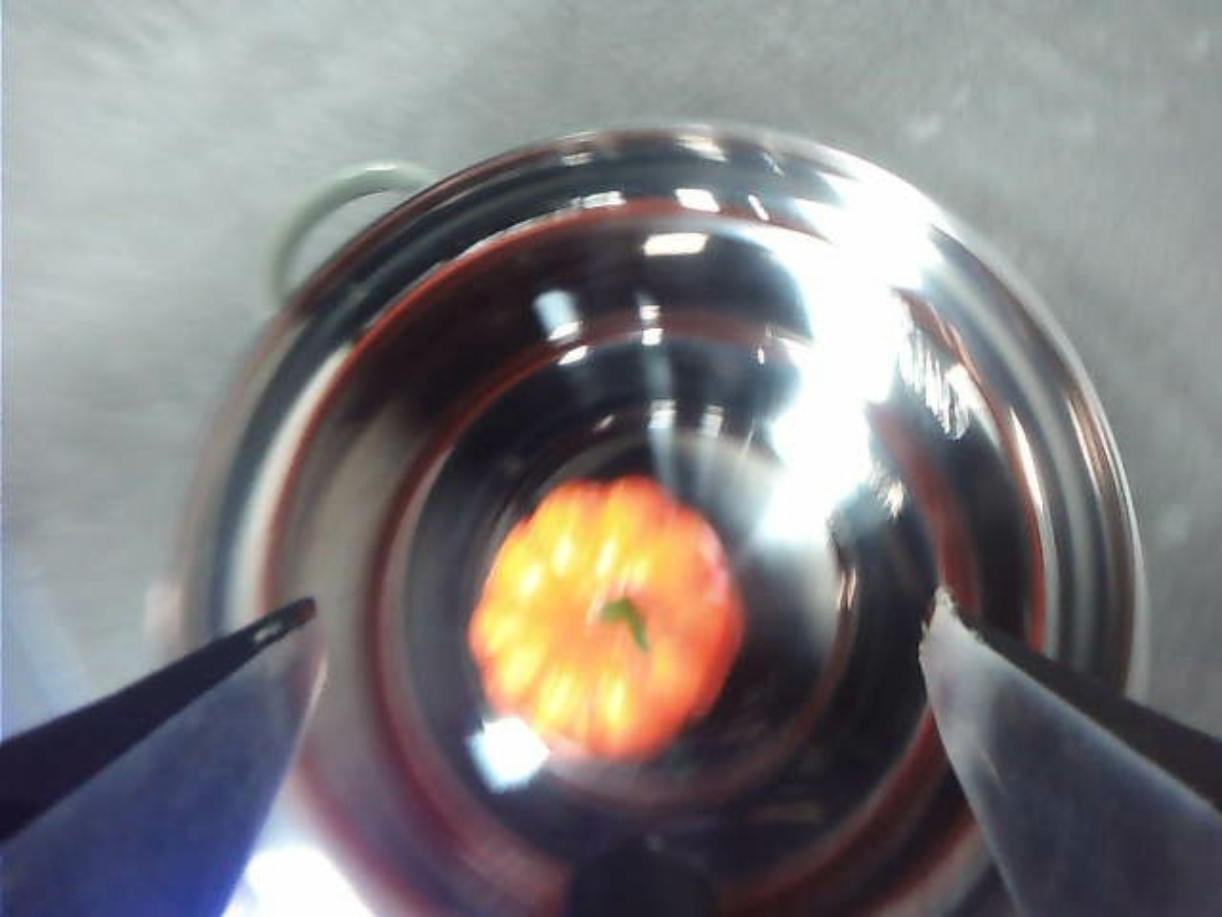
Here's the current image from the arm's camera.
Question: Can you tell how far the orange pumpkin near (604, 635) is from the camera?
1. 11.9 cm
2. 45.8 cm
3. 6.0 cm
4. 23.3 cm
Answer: 4

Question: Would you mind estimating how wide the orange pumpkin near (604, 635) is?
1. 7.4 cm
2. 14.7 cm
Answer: 1

